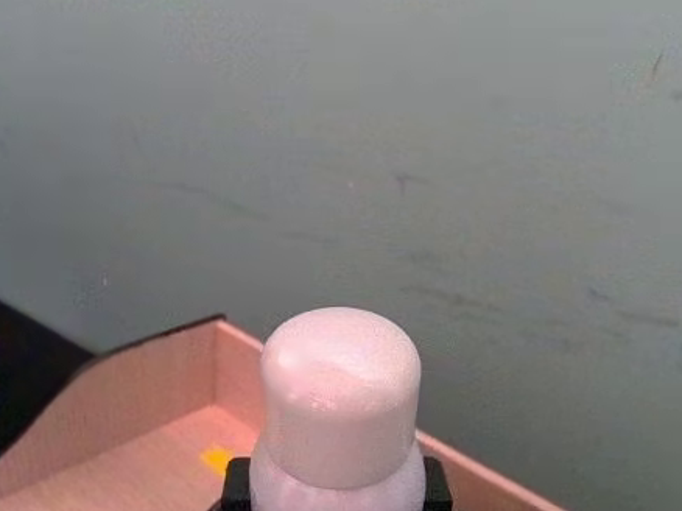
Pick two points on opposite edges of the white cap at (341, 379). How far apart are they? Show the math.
True size ≈ 3.7 cm
Opposite edges: (341, 307), (341, 488)
Size in pixels = 488 − 307 = 181 px
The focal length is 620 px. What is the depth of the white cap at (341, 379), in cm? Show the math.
Depth = focal length × true size / size in pixels = 620 × 3.7 / 181 = 12.7 cm
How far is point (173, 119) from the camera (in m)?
0.427
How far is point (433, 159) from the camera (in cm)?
31.9
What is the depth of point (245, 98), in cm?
38.3
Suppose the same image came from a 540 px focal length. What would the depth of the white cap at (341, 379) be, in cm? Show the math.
Depth = focal length × true size / size in pixels = 540 × 3.7 / 181 = 11.0 cm
